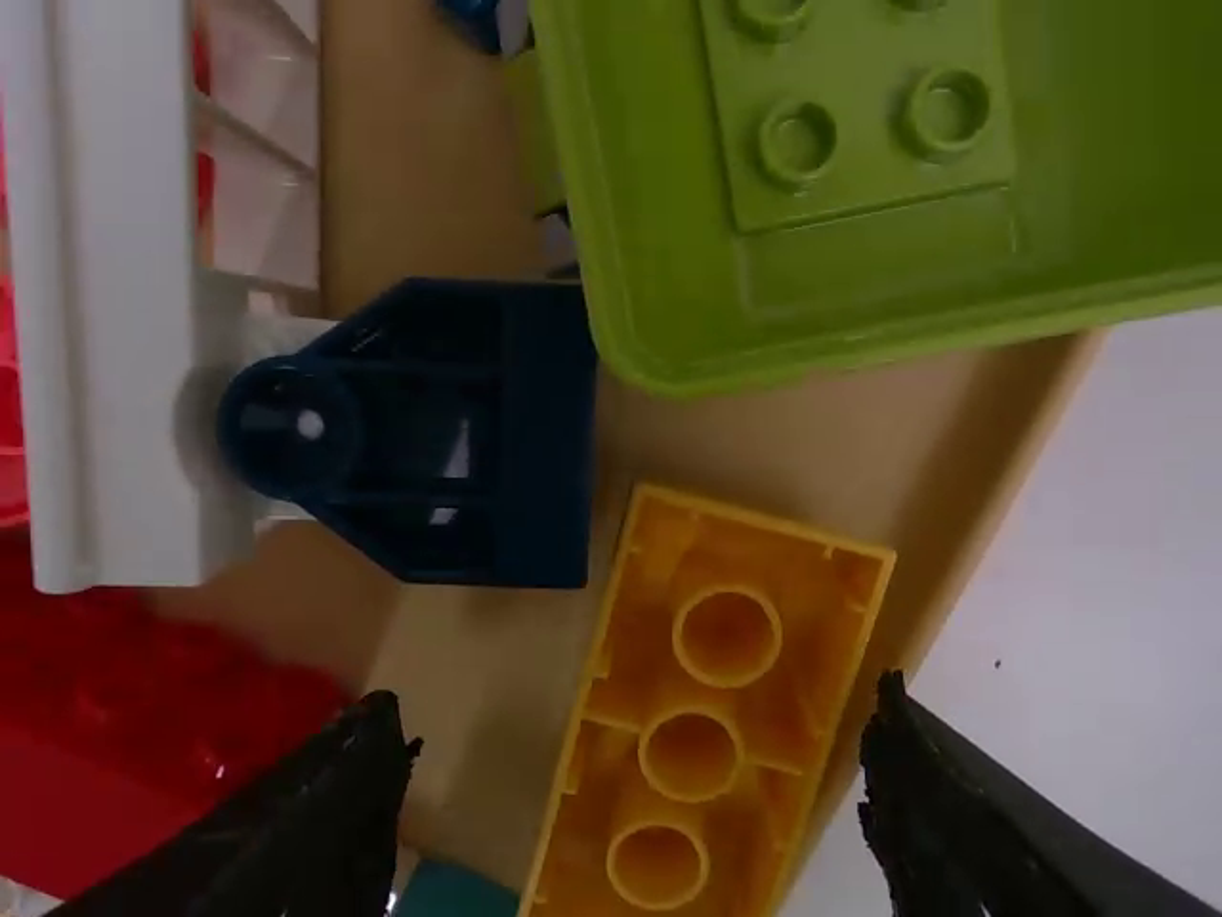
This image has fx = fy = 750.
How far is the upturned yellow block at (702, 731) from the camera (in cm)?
9.2
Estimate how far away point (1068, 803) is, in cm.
11.6
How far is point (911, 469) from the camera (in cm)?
10.6
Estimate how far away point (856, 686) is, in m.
0.11
